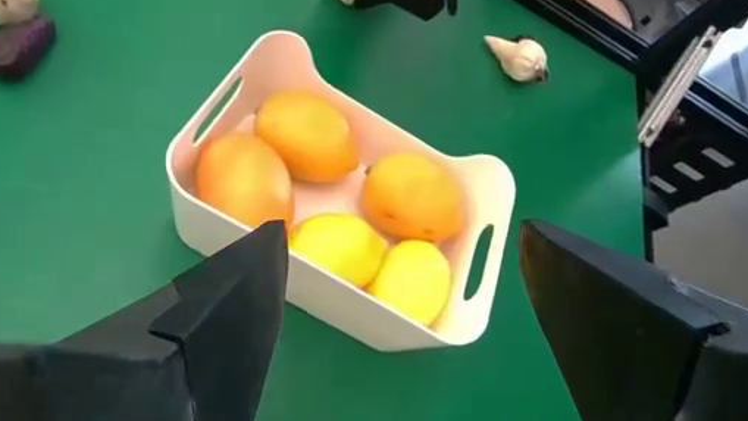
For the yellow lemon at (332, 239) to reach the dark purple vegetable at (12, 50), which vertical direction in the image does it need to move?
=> Up.
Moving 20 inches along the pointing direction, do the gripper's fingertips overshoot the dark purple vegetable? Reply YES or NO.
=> YES.
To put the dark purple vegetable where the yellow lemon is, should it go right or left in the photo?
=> Right.
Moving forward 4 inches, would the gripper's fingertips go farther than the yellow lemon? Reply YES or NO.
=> NO.
